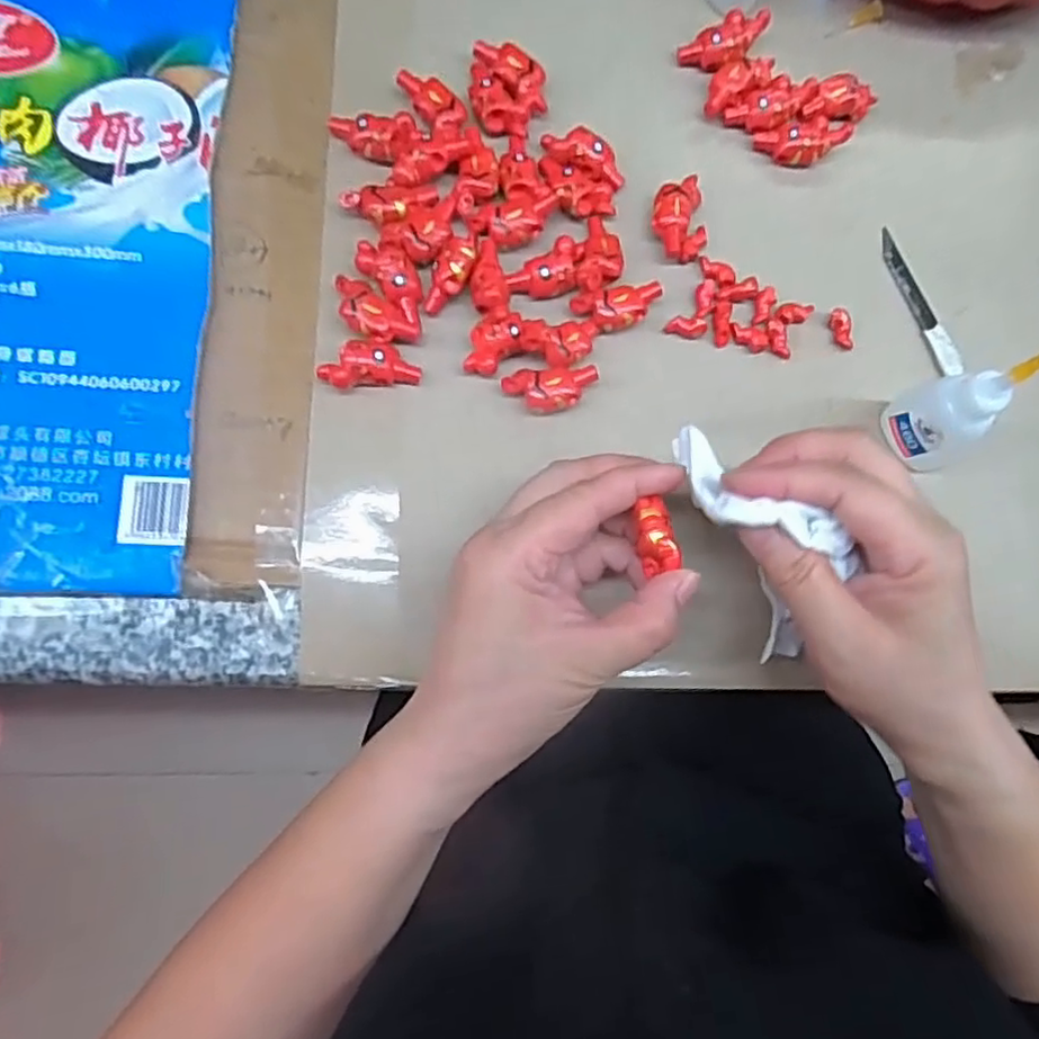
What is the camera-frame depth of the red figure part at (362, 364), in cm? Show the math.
Edges: (316, 375), (420, 368)
True span across the line of sight ≈ 4.2 cm
Apparent span = √((420 − 316)² + (375 − 368)²) = 104 px
Focal length ≈ 730 px
Distance = focal length × true span / apparent span = 730 × 4.2 / 104 = 29.5 cm
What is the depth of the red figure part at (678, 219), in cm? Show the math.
Edges: (672, 181), (683, 263)
True span across the line of sight ≈ 3.7 cm
Apparent span = √((683 − 672)² + (263 − 181)²) = 83 px
Distance = focal length × true span / apparent span = 730 × 3.7 / 83 = 32.5 cm
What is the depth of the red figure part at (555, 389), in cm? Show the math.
Edges: (500, 386), (597, 379)
True span across the line of sight ≈ 4.1 cm
Apparent span = √((597 − 500)² + (386 − 379)²) = 97 px
Distance = focal length × true span / apparent span = 730 × 4.1 / 97 = 30.9 cm
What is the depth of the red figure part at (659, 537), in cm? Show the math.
Edges: (641, 498), (665, 573)
True span across the line of sight ≈ 2.9 cm
Apparent span = √((665 − 641)² + (573 − 498)²) = 79 px
Distance = focal length × true span / apparent span = 730 × 2.9 / 79 = 26.8 cm
